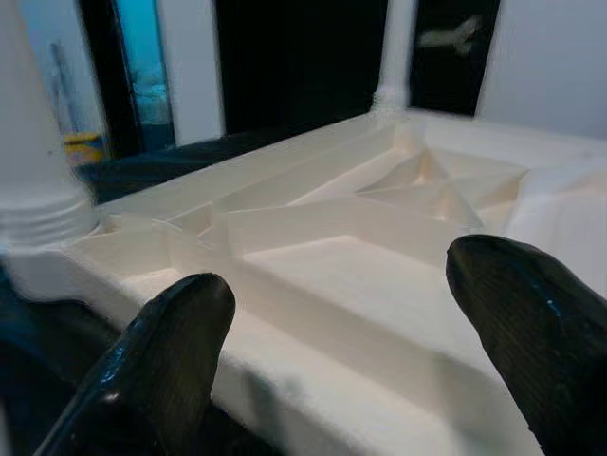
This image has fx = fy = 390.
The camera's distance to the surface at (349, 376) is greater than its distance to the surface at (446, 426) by 2.3 centimetres.
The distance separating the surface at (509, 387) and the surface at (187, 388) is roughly 6.5 centimetres.
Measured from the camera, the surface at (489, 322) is 8.3 centimetres away.
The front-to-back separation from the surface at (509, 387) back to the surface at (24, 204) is 13.4 centimetres.
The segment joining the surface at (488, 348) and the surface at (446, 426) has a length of 6.5 centimetres.
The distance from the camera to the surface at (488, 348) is 8.6 centimetres.
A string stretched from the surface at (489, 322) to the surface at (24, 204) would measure 23.8 centimetres.
